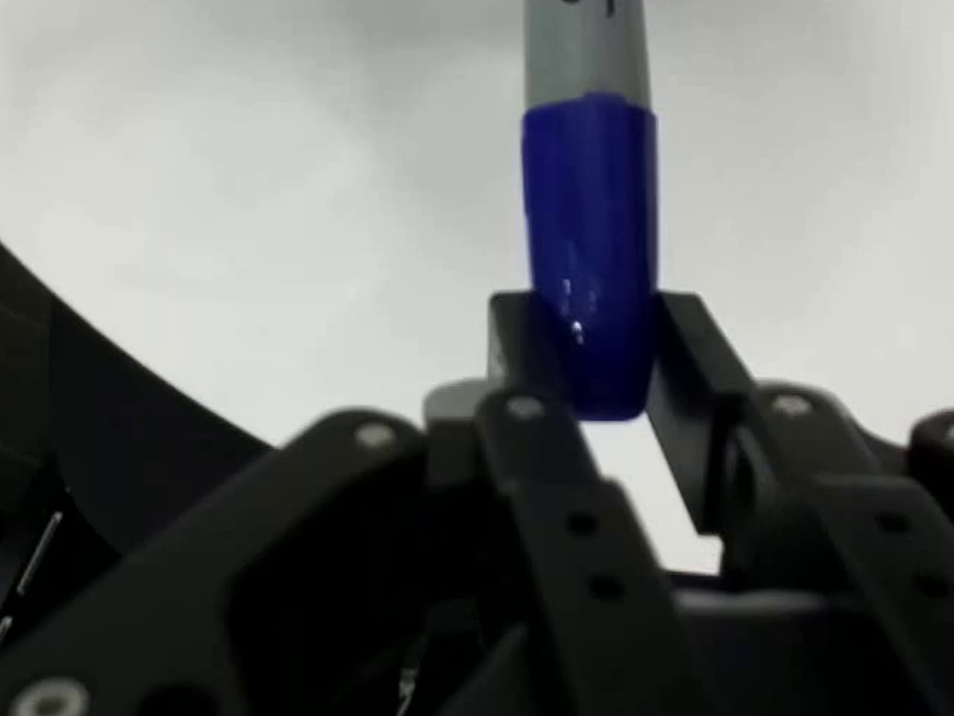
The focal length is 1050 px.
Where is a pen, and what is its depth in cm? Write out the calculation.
Location: (588, 40)
Opposite edges: (524, 77), (648, 75)
Span in the image = √((648 − 524)² + (77 − 75)²) = 124 px
Actual span ≈ 2.0 cm
Depth = focal length × actual span / span in the image = 1050 × 2.0 / 124 = 16.9 cm
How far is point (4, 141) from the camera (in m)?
0.337
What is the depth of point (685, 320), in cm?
15.5
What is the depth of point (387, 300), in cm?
35.4
